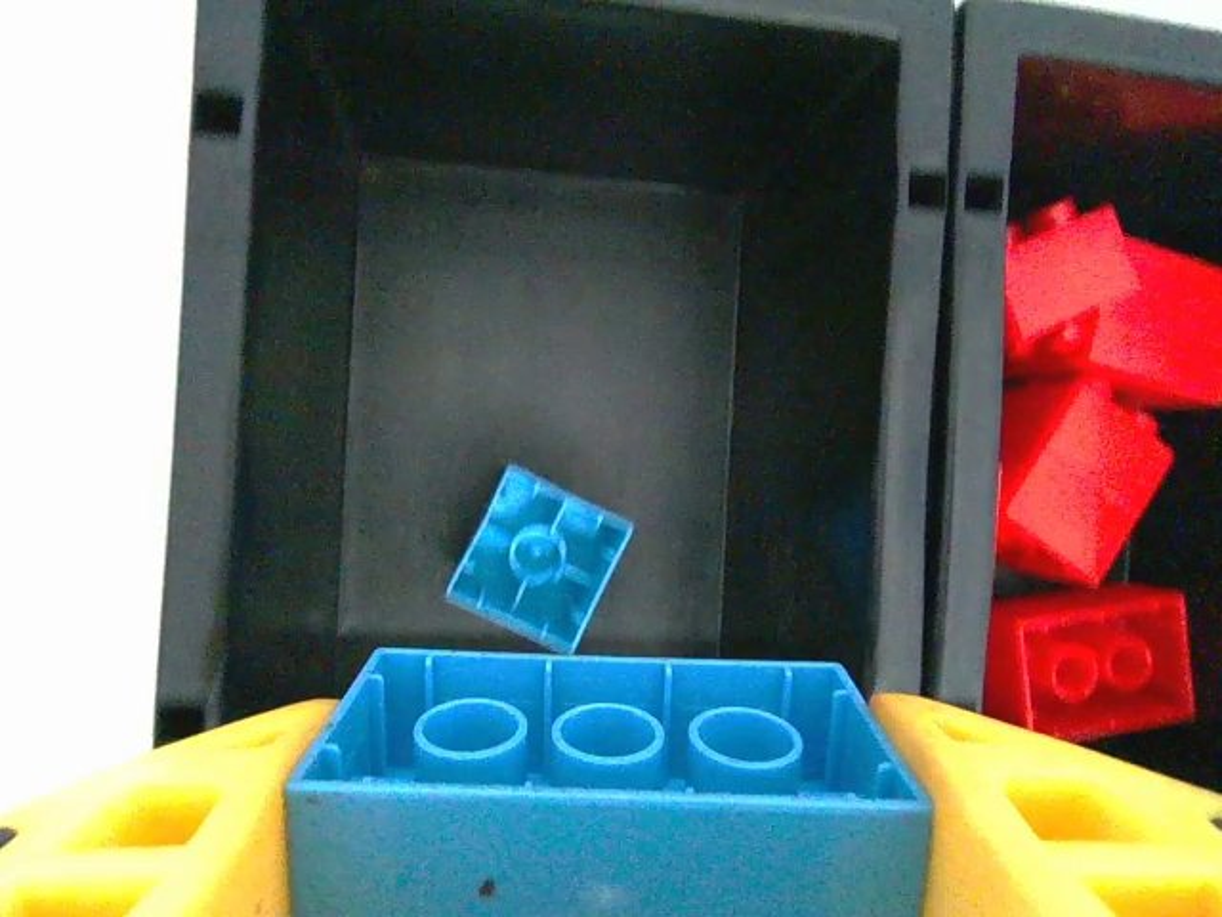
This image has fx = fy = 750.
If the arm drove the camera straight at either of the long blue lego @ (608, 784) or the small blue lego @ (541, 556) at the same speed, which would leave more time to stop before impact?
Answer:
the small blue lego
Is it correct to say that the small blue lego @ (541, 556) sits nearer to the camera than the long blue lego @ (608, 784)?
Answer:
no
